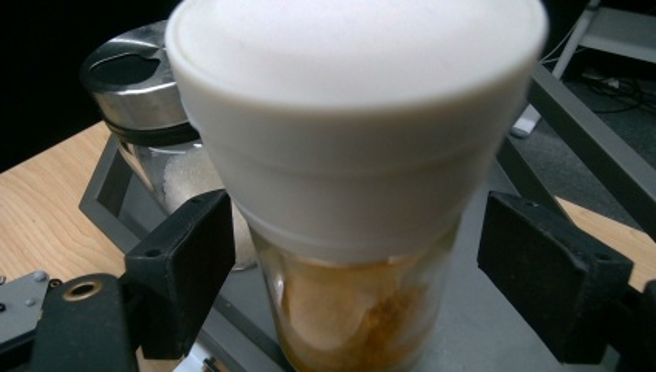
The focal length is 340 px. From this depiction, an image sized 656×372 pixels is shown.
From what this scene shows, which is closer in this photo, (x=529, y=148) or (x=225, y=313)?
(x=225, y=313)

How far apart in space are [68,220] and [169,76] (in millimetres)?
327

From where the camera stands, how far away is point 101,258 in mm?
311

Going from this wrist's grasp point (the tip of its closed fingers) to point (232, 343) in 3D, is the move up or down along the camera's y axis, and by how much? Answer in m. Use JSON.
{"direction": "down", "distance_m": 0.057}

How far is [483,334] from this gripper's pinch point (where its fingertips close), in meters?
0.093

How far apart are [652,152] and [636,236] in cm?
142.2

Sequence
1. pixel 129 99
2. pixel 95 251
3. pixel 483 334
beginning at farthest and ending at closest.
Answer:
pixel 95 251
pixel 483 334
pixel 129 99

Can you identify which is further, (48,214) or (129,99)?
(48,214)

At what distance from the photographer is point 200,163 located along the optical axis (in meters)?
0.124

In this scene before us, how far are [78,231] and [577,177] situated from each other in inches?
62.69

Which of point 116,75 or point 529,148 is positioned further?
point 529,148

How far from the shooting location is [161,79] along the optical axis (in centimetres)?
10.3

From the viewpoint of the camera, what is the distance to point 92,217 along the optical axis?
181 millimetres

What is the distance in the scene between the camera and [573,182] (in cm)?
131.1

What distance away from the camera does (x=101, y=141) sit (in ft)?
1.407

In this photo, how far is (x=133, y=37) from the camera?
0.409 feet

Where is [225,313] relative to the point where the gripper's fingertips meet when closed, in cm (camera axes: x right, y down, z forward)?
(-5.8, 5.5, 4.8)

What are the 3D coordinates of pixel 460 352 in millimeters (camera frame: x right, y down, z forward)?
(57, 72, 144)

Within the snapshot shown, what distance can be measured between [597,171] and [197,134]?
0.170 m

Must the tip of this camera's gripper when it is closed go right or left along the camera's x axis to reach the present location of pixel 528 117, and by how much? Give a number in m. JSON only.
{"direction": "right", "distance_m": 0.854}

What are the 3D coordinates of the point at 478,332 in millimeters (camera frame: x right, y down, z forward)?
(68, 66, 150)

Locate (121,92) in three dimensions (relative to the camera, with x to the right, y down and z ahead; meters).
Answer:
(-0.062, -0.028, 0.100)

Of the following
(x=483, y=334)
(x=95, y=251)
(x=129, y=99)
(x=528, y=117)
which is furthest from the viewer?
(x=528, y=117)

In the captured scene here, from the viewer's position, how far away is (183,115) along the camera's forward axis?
0.357 feet

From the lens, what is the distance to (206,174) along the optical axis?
0.420ft

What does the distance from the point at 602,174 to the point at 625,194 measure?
1.3cm

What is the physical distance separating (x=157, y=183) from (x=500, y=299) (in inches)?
6.33
